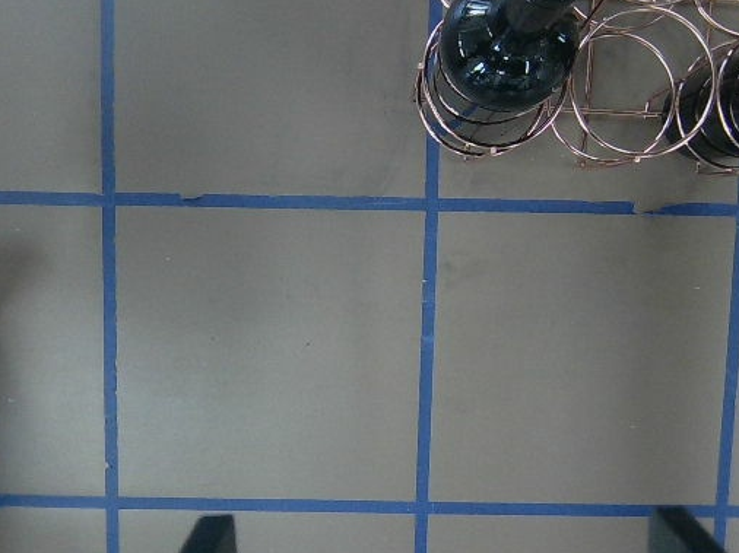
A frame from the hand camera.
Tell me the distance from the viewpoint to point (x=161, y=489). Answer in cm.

About 54 centimetres.

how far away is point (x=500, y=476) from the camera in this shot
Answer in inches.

Estimated at 21 inches.

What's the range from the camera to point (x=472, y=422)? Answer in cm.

53 centimetres, roughly.

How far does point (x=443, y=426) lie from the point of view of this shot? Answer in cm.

Close to 53 centimetres.

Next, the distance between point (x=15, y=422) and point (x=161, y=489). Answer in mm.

I get 125 millimetres.

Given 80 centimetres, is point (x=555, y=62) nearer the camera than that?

yep

